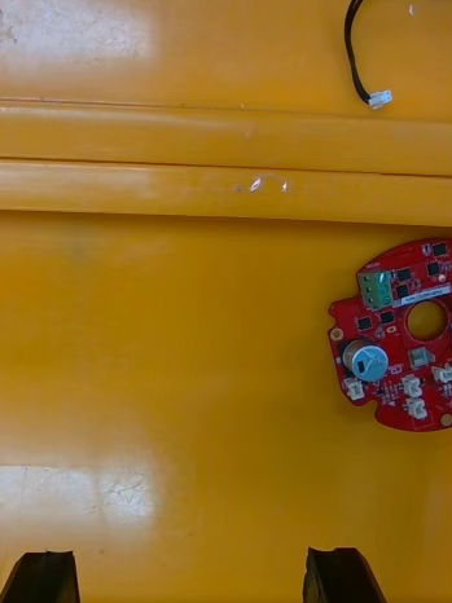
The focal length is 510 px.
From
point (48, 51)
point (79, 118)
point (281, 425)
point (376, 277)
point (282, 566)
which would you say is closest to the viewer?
point (79, 118)

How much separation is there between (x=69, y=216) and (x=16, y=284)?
4.0 cm

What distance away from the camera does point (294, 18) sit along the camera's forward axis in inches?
8.14

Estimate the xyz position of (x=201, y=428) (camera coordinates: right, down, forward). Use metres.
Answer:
(-0.013, 0.065, 0.254)

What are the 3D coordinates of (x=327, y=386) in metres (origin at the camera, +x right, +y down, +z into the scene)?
(0.050, 0.042, 0.253)

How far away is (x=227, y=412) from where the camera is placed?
0.829 feet

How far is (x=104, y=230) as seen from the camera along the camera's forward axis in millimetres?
223

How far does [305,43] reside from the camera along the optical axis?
0.209 meters

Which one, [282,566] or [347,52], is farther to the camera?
[282,566]

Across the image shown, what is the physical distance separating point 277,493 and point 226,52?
21.3cm

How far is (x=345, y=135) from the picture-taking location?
0.520ft

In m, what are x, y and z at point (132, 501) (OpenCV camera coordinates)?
(-0.050, 0.107, 0.264)

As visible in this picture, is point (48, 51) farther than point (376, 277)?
No

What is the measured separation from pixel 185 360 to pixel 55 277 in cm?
7.2

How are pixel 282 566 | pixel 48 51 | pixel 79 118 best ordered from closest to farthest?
pixel 79 118 → pixel 48 51 → pixel 282 566

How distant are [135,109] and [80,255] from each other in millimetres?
87

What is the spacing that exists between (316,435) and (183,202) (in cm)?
15.3

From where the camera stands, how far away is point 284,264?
0.767 ft

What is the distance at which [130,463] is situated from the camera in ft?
0.844

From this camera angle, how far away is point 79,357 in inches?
9.39

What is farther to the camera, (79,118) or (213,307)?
(213,307)

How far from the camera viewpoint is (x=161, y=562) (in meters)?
0.277

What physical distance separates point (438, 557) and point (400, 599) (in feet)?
0.119
